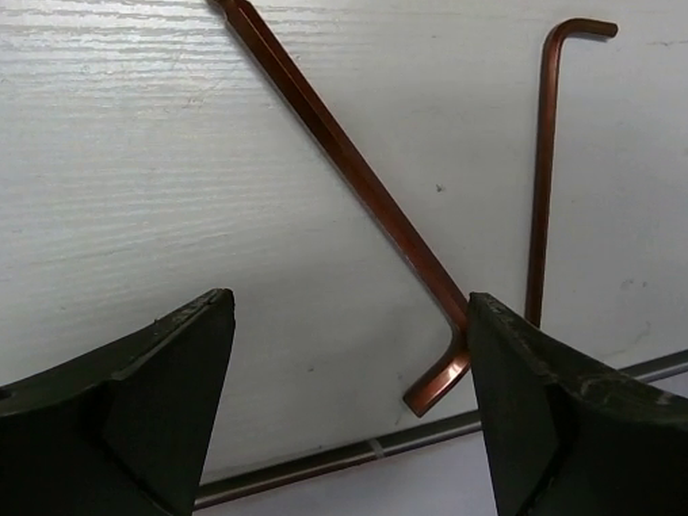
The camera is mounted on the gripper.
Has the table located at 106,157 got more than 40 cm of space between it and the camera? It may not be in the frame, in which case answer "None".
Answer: no
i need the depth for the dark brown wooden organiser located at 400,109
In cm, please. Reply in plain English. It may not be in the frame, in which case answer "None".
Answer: None
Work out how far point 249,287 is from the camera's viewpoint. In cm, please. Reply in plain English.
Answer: 19.9 cm from the camera.
